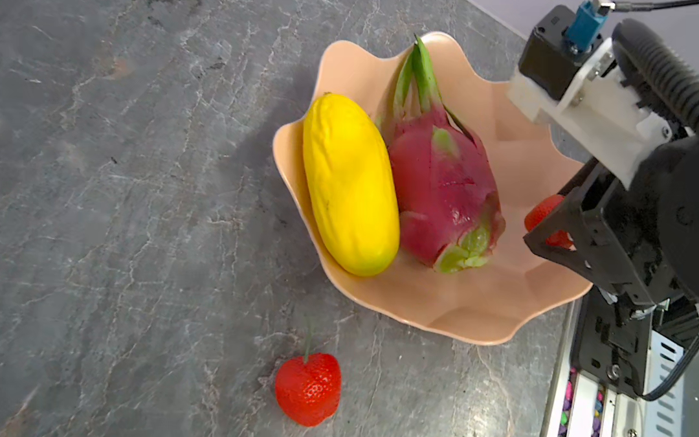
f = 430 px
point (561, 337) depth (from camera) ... 13.5 inches
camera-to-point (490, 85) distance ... 15.0 inches
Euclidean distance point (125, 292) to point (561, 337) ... 12.6 inches
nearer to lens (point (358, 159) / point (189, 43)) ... point (358, 159)
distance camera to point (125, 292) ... 12.3 inches
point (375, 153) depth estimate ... 10.9 inches
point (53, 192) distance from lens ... 13.2 inches
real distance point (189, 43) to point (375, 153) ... 8.4 inches
